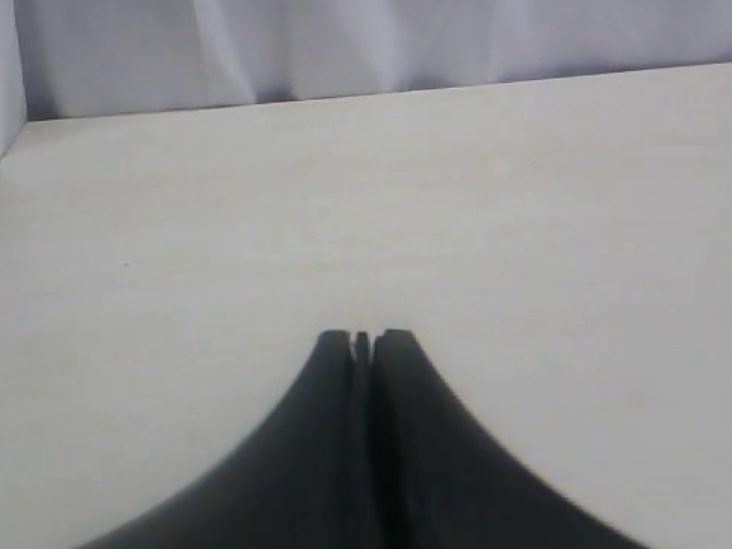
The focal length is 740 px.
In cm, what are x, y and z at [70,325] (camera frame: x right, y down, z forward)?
(-17.1, 2.9, 44.0)

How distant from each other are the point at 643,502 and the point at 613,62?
0.48m

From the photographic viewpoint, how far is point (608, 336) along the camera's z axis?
1.320 ft

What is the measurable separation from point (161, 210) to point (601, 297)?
1.009 feet

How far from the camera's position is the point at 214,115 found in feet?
2.17

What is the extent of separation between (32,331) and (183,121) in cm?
27.6

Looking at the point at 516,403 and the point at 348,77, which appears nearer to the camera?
the point at 516,403

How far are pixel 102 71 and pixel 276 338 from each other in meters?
0.35

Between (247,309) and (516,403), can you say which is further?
(247,309)

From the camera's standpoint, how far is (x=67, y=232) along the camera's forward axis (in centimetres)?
52.2

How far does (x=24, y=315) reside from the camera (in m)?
0.45

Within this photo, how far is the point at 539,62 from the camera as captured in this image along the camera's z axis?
0.68 meters

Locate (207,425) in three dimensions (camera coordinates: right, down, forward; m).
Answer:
(-0.077, 0.073, 0.371)

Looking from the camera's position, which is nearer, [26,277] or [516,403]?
[516,403]

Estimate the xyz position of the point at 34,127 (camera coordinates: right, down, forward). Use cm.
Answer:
(-29.6, -13.1, 66.5)

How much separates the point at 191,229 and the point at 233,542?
46.7 centimetres

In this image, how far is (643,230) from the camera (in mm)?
479

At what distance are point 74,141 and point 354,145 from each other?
24.2cm

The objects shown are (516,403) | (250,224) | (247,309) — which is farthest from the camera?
(250,224)

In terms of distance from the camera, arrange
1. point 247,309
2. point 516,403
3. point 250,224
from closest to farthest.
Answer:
1. point 516,403
2. point 247,309
3. point 250,224

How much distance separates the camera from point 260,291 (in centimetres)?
45.3

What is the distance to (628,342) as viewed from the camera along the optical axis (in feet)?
1.31

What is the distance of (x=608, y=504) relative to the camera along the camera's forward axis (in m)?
0.32
